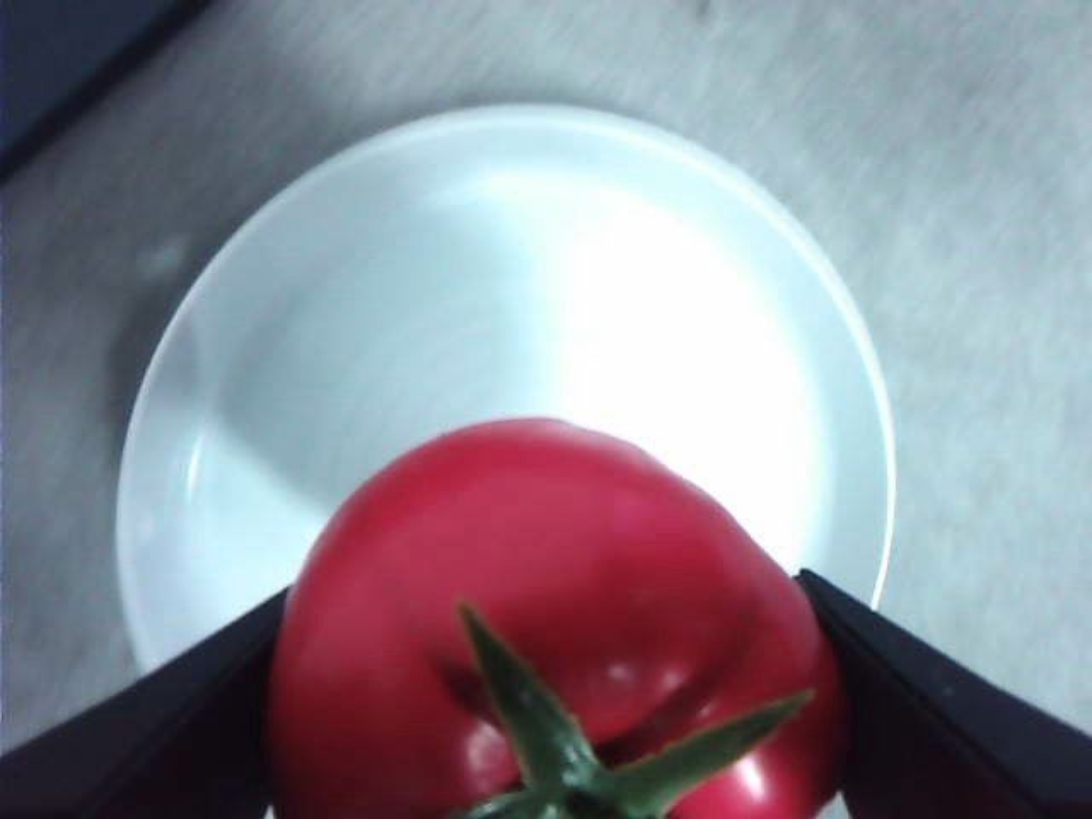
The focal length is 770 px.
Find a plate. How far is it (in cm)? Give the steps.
Pixel: (521, 260)
Opposite edges: (137, 404), (867, 339)
Apparent span = sqrt((867 - 137)^2 + (404 - 339)^2) = 733 px
Real span ≈ 18.3 cm
Distance = focal length * real span / apparent span = 770 * 18.3 / 733 = 19.2 cm
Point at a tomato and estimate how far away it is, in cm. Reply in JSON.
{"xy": [611, 572], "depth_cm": 8.0}
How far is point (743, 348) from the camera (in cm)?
21.4
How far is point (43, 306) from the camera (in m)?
0.18
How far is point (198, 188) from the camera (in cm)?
18.9
